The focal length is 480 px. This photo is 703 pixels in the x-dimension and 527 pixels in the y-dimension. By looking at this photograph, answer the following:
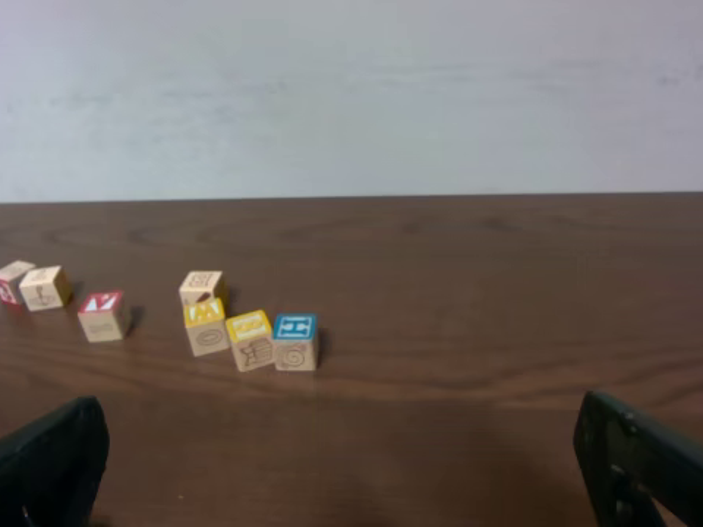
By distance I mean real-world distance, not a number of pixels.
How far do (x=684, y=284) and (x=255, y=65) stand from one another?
0.482m

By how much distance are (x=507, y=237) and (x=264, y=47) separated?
0.339m

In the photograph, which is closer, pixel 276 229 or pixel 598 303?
pixel 598 303

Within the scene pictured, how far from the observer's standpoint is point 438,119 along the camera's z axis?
21.69 inches

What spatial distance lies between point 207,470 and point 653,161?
1.850ft

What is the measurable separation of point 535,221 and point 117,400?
0.441 meters

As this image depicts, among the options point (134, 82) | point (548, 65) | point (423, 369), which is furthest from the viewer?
point (134, 82)

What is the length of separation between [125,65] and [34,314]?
313 millimetres

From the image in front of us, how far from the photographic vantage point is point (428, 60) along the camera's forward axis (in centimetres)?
52.0

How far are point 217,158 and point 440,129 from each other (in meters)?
0.279

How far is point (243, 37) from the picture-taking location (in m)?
0.525

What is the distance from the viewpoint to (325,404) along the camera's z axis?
319mm

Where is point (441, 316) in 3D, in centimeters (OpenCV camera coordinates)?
(7.4, 4.4, 39.4)

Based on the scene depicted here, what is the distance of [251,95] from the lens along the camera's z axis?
0.558m

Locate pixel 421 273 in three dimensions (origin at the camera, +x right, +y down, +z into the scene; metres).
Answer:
(0.065, 0.009, 0.453)

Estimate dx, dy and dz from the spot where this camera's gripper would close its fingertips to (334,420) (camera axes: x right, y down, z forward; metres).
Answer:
(-0.007, 0.067, 0.213)

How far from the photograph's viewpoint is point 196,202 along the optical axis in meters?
0.625

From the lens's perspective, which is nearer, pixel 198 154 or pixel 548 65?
pixel 548 65

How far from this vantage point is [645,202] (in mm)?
553

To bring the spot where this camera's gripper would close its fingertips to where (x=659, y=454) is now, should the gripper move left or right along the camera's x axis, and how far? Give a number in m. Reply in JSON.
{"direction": "right", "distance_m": 0.051}

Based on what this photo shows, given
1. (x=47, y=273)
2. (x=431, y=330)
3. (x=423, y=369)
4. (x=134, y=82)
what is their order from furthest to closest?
(x=134, y=82)
(x=47, y=273)
(x=431, y=330)
(x=423, y=369)

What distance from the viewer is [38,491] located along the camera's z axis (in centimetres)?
7.4

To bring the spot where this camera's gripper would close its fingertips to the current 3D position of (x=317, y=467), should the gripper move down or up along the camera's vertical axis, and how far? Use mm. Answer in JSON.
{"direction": "down", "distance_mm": 86}

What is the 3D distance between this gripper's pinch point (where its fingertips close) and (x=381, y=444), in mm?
211

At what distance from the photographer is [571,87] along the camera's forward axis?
520mm

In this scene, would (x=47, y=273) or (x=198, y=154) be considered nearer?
(x=47, y=273)

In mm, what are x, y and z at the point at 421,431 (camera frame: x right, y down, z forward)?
(43, 105, 298)
